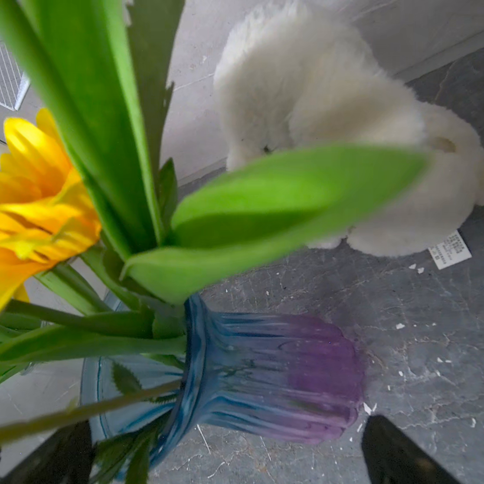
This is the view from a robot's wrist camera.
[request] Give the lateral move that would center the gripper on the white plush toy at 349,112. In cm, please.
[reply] 5.6 centimeters right
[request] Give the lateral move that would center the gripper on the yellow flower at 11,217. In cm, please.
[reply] 5.9 centimeters left
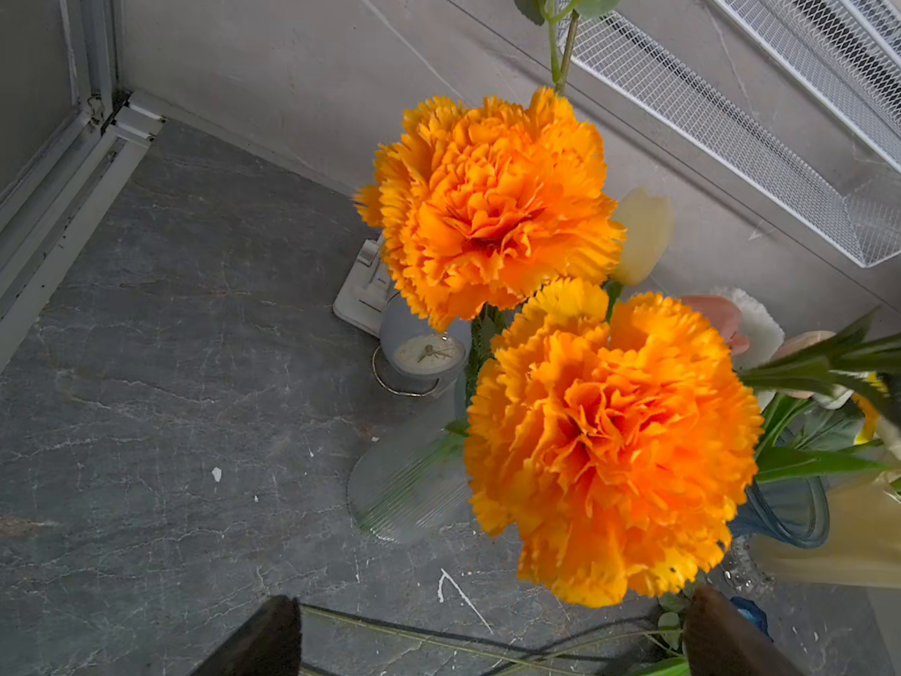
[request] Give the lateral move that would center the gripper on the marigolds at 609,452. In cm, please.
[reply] 2.6 centimeters right
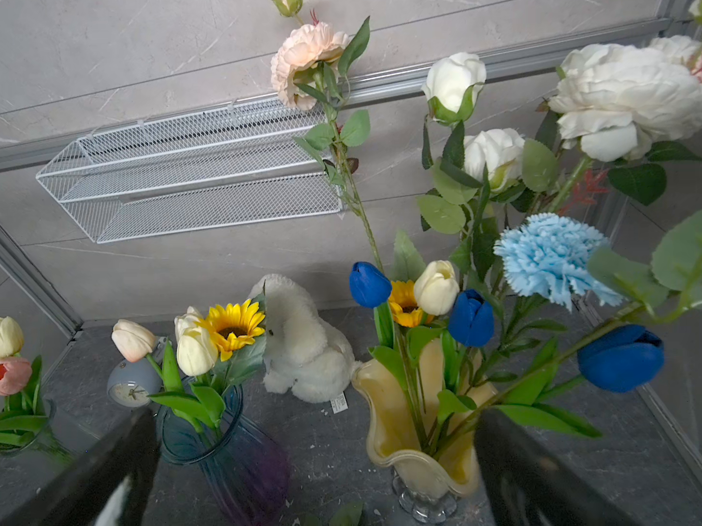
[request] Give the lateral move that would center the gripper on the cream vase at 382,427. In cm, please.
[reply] 5.5 centimeters right
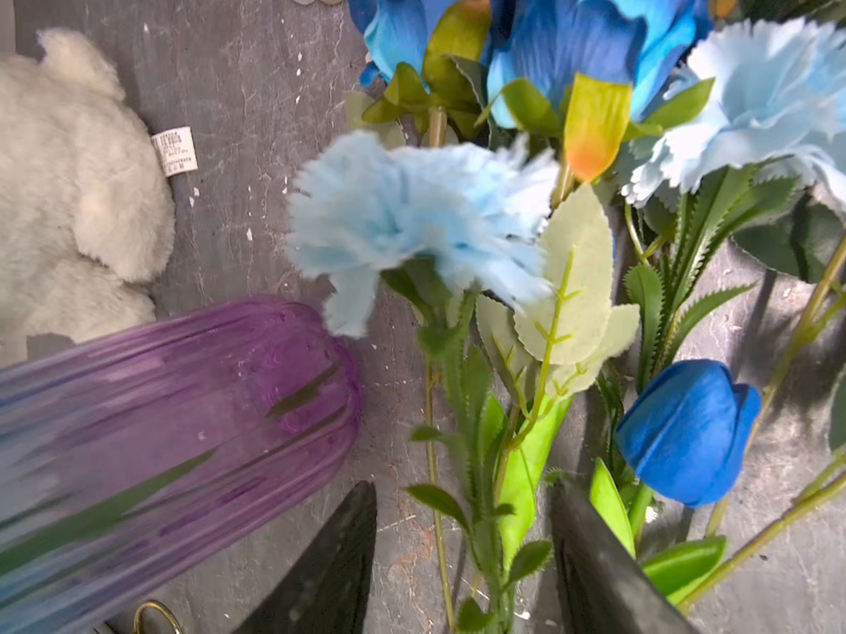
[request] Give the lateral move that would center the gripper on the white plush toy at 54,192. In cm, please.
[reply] 21.6 centimeters left
